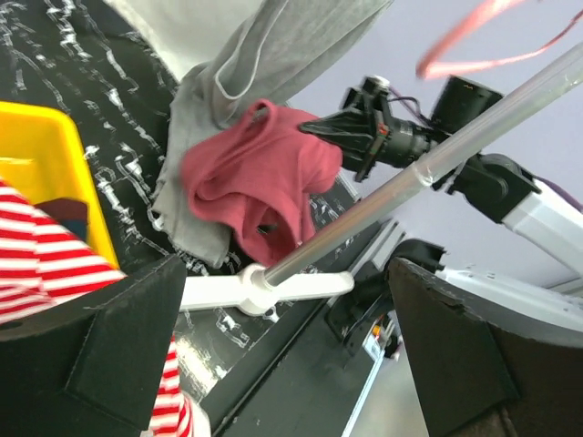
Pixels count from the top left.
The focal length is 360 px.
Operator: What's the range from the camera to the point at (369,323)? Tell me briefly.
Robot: The depth is 0.560 metres.
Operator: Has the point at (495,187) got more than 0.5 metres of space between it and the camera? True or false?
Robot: False
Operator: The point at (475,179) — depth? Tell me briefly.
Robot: Approximately 0.392 metres.
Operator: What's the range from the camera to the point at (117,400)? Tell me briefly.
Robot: Roughly 0.091 metres from the viewpoint.
